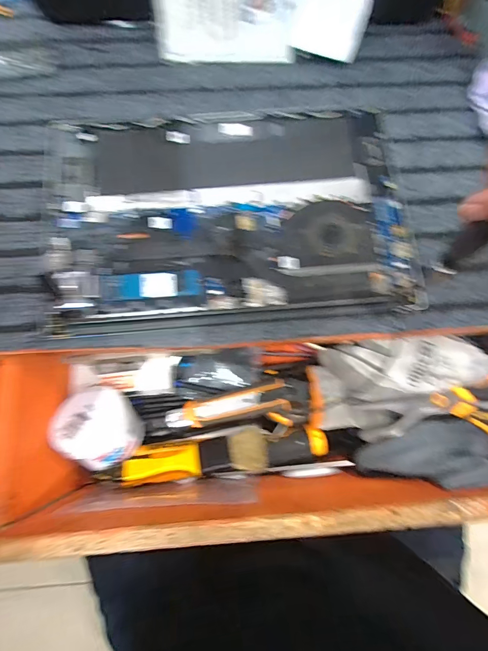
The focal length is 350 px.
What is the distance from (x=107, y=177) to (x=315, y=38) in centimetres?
25.8

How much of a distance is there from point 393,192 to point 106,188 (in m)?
0.27

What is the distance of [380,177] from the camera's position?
0.33m

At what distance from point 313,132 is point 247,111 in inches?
2.77

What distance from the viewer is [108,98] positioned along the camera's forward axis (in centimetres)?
35.9

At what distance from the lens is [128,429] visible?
390mm

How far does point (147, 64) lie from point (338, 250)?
29.0cm

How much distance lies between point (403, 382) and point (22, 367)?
1.236 ft

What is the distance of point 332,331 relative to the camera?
309 mm

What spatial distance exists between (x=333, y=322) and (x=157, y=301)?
154 mm

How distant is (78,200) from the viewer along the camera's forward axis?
32.1 cm

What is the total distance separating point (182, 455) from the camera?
384mm

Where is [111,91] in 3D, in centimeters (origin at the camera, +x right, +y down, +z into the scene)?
(-13.8, -24.4, 36.4)

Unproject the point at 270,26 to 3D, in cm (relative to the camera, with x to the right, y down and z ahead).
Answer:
(2.7, -30.7, 35.8)

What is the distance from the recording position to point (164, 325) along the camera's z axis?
0.30m

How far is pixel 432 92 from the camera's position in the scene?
1.198 feet

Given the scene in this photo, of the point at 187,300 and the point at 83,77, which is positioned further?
the point at 83,77

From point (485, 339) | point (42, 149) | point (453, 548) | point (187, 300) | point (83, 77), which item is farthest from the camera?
point (453, 548)

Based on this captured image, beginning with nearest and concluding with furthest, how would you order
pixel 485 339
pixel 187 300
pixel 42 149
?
pixel 187 300 < pixel 42 149 < pixel 485 339

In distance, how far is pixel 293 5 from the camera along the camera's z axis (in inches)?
13.62

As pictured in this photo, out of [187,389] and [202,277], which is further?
[187,389]

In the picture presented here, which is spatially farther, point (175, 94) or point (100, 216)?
point (175, 94)

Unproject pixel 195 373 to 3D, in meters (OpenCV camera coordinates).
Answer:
(-0.064, 0.063, 0.455)
